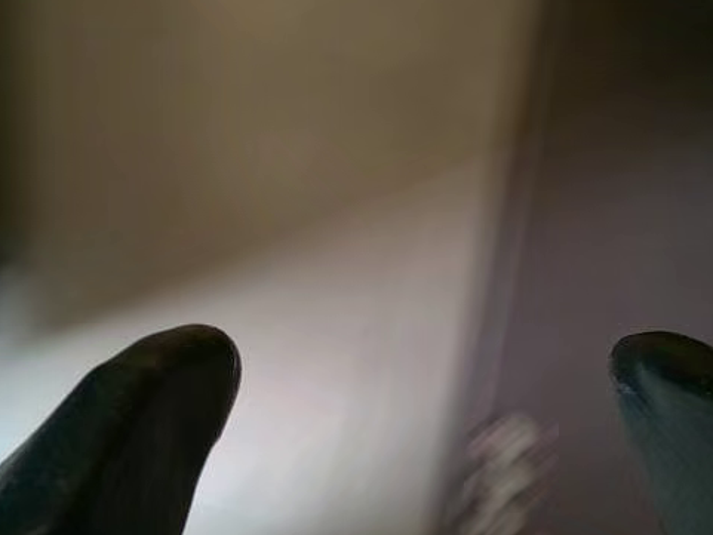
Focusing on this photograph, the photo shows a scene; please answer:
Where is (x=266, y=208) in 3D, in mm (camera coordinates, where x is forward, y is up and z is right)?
(827, 80, -124)

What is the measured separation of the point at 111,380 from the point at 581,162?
828 millimetres

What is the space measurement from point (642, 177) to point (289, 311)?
20.58 inches

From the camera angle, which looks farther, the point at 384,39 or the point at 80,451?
the point at 384,39

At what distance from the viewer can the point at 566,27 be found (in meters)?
0.851

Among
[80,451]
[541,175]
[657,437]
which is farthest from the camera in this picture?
[541,175]

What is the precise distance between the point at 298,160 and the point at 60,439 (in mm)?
800

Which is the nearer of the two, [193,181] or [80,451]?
[80,451]

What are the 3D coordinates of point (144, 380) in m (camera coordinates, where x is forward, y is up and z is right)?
(0.072, -0.014, -0.025)

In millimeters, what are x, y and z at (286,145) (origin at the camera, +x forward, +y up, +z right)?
(845, 169, -97)

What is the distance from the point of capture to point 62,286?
800 mm

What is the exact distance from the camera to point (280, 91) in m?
0.856

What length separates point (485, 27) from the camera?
91.6 cm

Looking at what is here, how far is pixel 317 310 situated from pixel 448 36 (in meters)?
0.457

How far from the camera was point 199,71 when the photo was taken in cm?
85.2

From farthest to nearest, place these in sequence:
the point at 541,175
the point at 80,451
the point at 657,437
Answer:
the point at 541,175
the point at 657,437
the point at 80,451

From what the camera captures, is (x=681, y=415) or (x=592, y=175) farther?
(x=592, y=175)

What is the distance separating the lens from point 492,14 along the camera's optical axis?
92.4 cm

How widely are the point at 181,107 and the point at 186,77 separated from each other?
1.70 inches

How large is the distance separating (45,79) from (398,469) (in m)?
0.707

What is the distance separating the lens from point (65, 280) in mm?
802

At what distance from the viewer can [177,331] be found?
0.089 metres

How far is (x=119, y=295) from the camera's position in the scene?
0.799 metres
